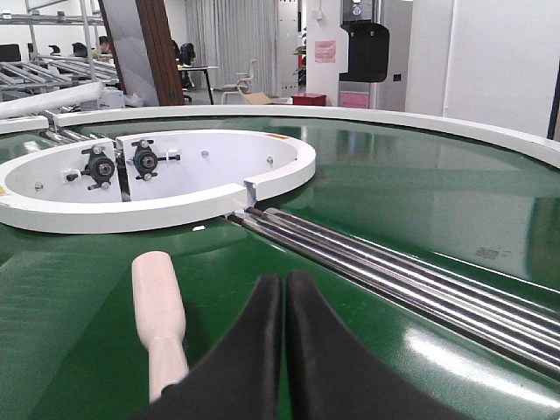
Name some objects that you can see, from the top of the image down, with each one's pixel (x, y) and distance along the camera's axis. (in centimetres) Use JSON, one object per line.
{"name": "white curved rail", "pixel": [548, 151], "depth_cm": 93.1}
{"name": "white curved rail", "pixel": [218, 172], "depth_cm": 116.2}
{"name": "silver metal rod", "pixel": [465, 290], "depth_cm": 47.4}
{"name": "silver metal rod", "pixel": [516, 341], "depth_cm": 39.2}

